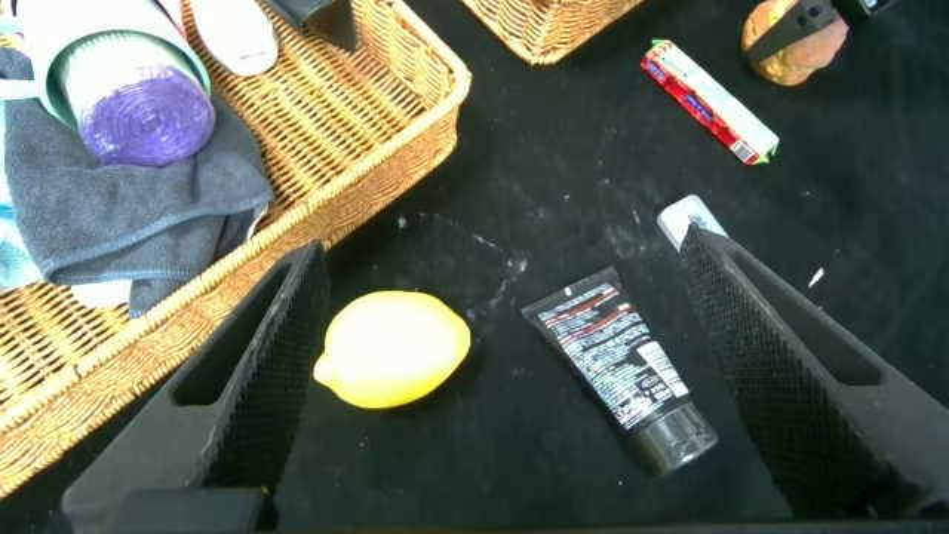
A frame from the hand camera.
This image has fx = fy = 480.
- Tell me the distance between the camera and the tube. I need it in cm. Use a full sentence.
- The distance between the lens and the tube is 29.2 centimeters.
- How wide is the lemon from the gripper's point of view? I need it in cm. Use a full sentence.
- The span of the lemon from edge to edge is 6.9 centimeters.
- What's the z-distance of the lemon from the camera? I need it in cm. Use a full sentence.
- The range from the camera to the lemon is 25.7 centimeters.
